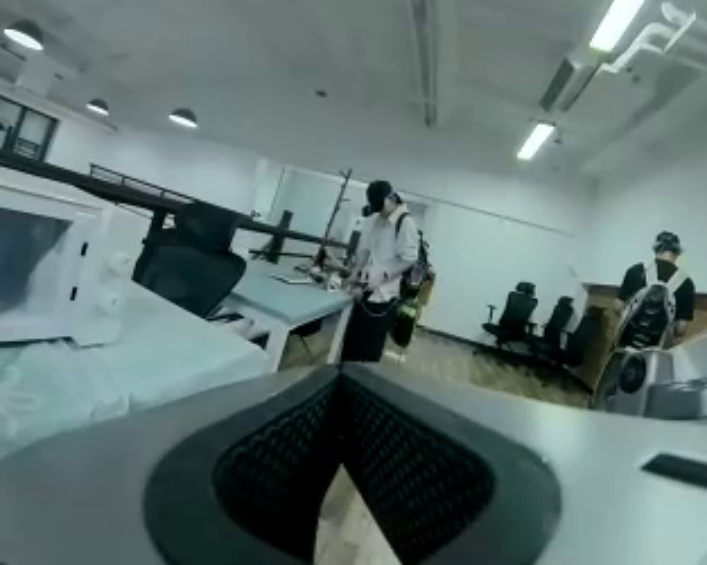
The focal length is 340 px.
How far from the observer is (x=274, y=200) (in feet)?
18.087

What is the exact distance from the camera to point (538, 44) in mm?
2599

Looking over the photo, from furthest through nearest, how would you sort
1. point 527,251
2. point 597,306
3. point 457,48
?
1. point 527,251
2. point 597,306
3. point 457,48

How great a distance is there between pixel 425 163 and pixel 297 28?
115.60 inches

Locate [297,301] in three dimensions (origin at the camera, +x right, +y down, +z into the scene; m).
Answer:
(-0.252, 0.090, 1.541)

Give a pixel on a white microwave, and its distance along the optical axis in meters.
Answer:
[89, 251], 0.482 meters

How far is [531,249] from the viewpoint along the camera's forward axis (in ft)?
17.119

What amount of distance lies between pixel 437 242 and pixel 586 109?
113.84 inches

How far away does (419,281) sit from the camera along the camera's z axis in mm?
2395

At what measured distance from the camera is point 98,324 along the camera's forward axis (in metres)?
0.522

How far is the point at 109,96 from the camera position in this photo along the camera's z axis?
466.2 cm

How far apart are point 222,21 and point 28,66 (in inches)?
143.63

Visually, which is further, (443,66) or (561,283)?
(561,283)

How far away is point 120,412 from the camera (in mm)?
451

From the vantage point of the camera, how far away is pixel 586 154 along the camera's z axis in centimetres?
420.4

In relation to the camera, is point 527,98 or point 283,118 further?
point 283,118

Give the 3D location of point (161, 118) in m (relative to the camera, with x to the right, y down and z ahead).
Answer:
(-3.499, -2.850, 5.121)

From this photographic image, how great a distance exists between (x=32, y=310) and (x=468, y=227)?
5.488 metres
